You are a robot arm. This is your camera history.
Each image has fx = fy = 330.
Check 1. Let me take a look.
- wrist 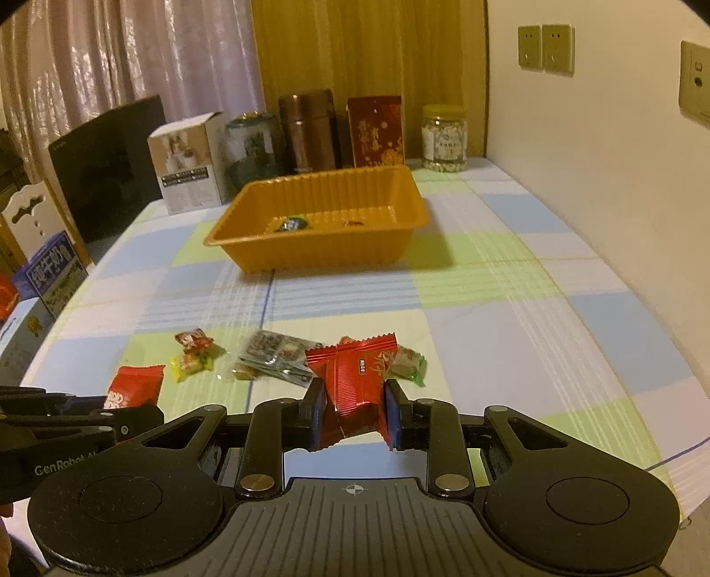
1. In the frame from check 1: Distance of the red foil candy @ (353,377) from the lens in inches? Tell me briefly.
Estimated at 5.4 inches.
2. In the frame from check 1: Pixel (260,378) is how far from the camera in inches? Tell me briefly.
Roughly 11.5 inches from the viewpoint.
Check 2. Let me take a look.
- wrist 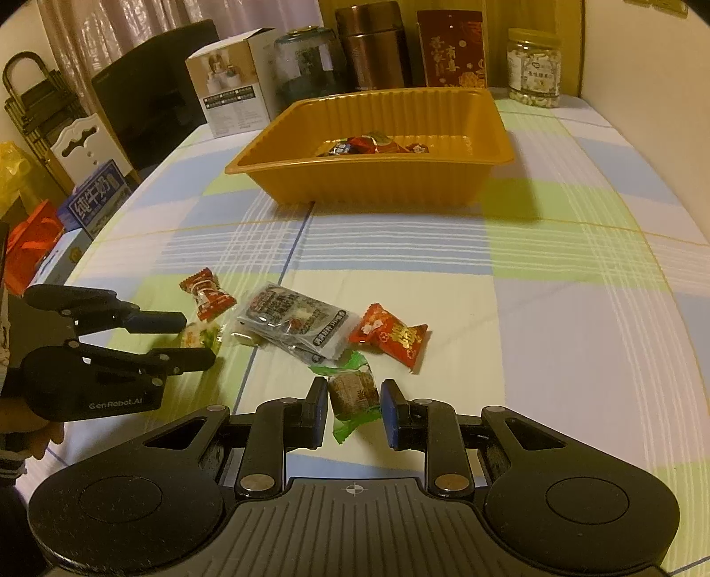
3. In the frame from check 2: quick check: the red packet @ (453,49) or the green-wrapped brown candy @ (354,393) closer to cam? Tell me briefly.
I'd say the green-wrapped brown candy.
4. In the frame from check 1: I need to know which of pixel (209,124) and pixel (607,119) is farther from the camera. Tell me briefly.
That would be pixel (209,124).
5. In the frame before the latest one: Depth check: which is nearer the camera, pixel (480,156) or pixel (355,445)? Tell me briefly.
The closer one is pixel (355,445).
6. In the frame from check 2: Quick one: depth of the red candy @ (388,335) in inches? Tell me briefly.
I'd say 7.8 inches.
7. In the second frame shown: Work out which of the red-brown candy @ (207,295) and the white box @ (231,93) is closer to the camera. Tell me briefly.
Pretty sure it's the red-brown candy.
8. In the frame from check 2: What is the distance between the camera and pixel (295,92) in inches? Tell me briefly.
I'd estimate 18.8 inches.
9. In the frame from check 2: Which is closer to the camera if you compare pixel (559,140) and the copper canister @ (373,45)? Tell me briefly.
That's pixel (559,140).
